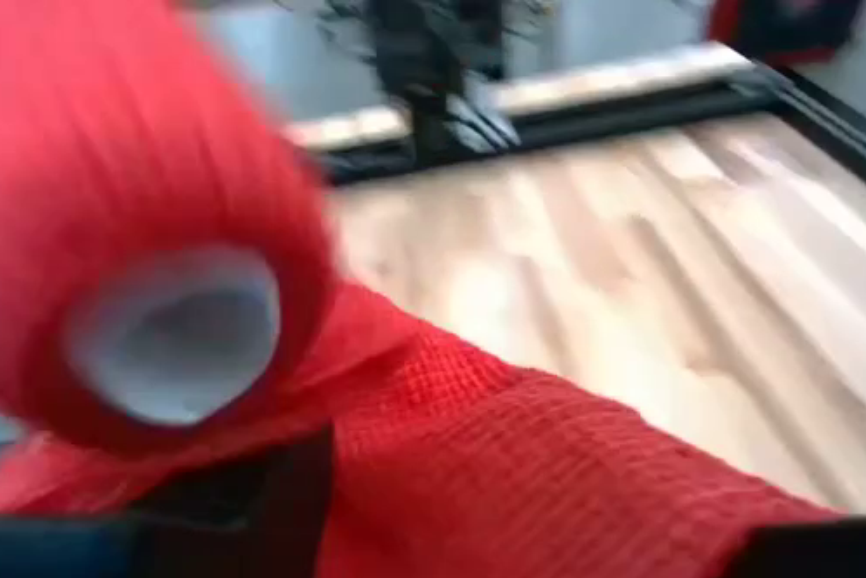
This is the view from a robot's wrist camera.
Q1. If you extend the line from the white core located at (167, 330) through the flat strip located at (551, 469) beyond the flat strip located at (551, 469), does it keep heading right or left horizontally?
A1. right

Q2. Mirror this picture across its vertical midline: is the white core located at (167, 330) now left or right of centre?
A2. right

